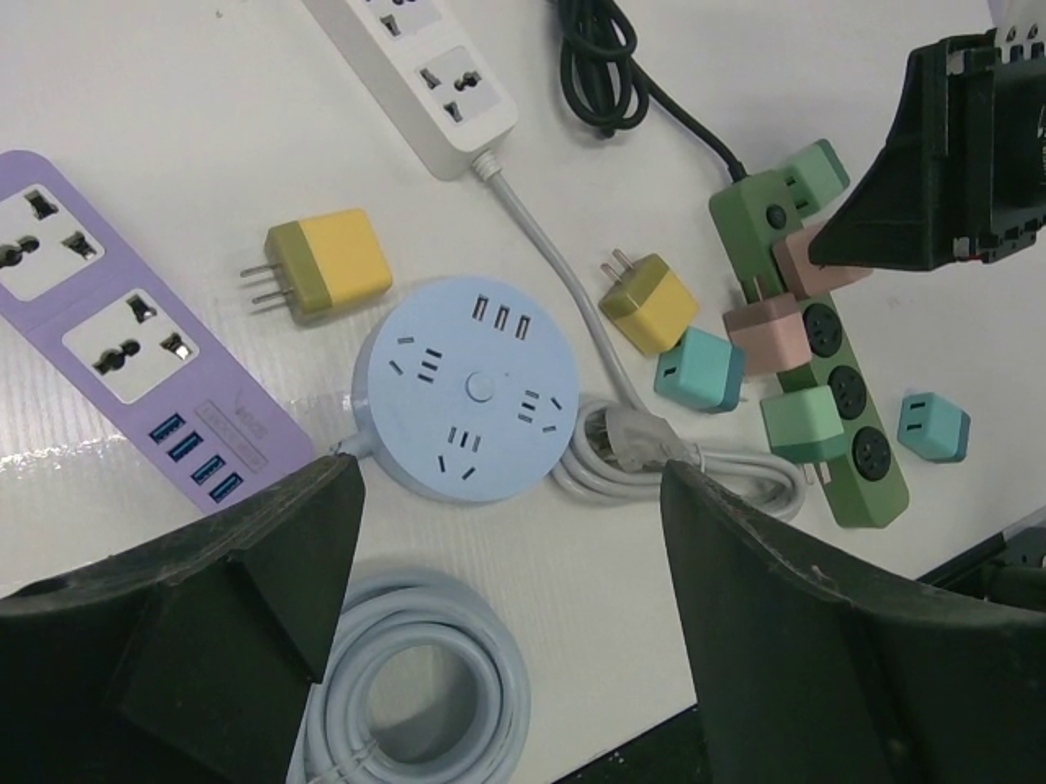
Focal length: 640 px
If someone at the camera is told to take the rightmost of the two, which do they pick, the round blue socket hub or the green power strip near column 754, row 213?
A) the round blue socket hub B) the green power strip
B
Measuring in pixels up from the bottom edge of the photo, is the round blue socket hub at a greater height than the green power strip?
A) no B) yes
A
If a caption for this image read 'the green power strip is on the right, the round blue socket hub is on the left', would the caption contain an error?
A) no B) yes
A
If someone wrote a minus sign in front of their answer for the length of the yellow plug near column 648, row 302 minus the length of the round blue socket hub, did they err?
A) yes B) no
B
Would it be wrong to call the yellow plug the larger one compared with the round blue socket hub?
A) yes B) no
A
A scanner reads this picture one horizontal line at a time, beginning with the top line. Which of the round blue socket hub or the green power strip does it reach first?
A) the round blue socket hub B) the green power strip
B
